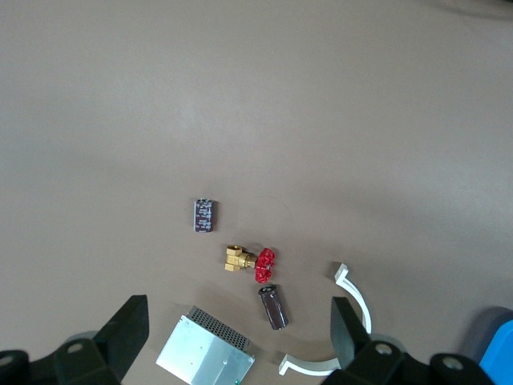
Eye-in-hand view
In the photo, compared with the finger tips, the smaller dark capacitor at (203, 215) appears higher.
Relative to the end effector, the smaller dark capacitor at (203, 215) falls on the left.
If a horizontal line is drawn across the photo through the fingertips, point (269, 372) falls below it.
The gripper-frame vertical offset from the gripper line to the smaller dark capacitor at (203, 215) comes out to 0.3 inches up.
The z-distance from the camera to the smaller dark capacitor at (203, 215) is 18.3 inches.
